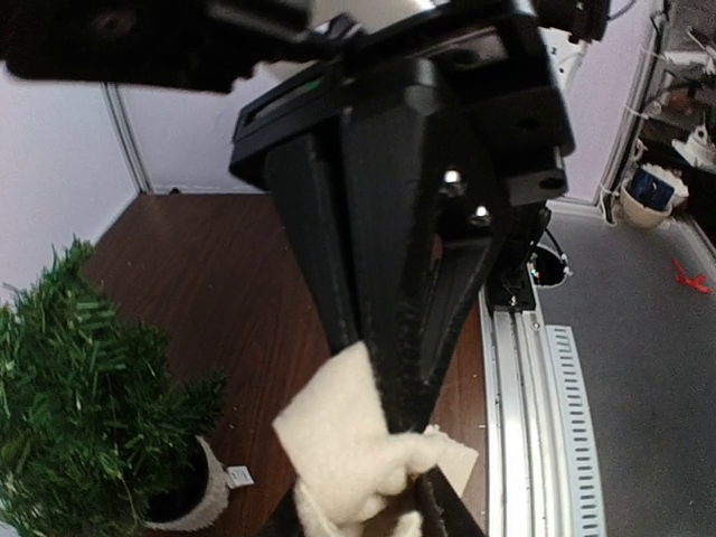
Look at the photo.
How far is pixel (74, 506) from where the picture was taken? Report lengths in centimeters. 13.0
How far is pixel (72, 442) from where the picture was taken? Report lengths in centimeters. 13.4
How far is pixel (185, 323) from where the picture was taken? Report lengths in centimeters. 47.4
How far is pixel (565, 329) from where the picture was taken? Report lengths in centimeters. 45.7
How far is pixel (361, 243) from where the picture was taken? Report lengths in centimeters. 8.3
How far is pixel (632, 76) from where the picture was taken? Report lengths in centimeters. 47.3
